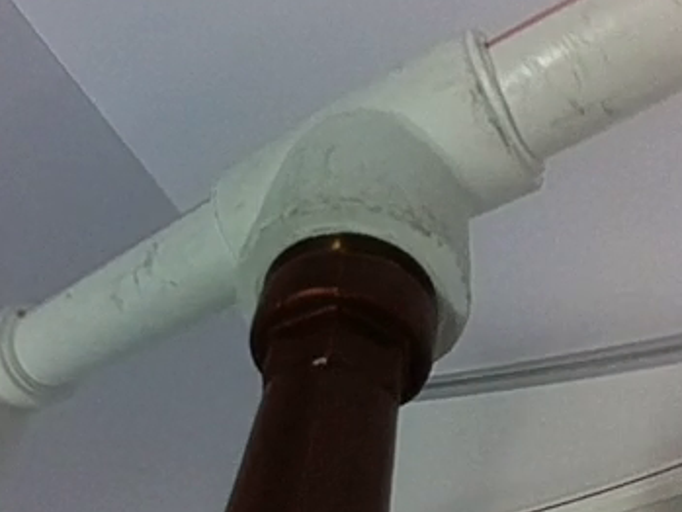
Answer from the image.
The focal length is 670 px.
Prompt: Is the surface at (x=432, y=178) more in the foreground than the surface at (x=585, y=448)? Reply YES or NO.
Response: YES

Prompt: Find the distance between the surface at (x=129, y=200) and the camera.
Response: 27.9 inches

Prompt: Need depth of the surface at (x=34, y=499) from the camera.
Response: 21.3 inches

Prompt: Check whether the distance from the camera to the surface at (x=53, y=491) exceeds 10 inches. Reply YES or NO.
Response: YES

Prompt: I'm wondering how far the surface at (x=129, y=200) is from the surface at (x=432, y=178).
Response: 25.5 inches

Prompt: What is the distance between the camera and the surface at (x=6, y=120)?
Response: 24.0 inches

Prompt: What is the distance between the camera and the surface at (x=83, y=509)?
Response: 22.6 inches

